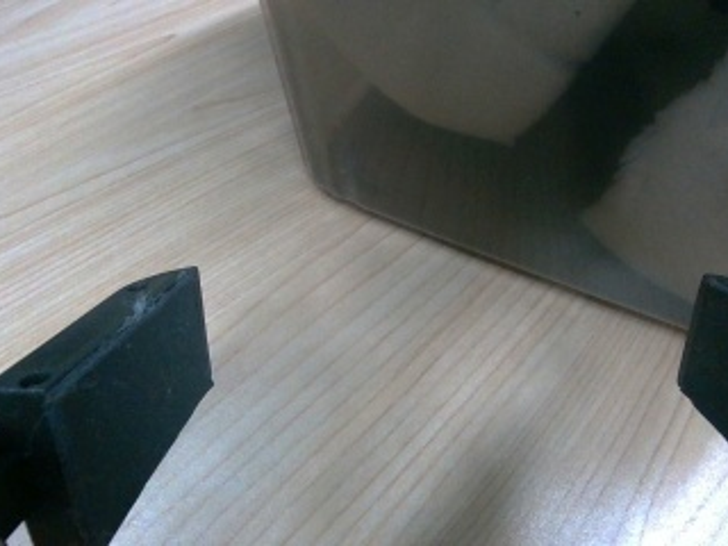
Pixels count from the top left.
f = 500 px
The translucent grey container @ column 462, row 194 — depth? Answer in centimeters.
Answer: 15.2 cm
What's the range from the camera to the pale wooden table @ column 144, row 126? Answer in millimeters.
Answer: 213 mm
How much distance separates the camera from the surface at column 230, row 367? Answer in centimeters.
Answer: 15.1 cm
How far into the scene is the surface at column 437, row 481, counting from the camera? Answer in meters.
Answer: 0.131 m
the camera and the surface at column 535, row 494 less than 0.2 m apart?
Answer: yes
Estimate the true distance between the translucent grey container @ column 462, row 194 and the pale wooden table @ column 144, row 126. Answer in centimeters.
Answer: 14.2 cm
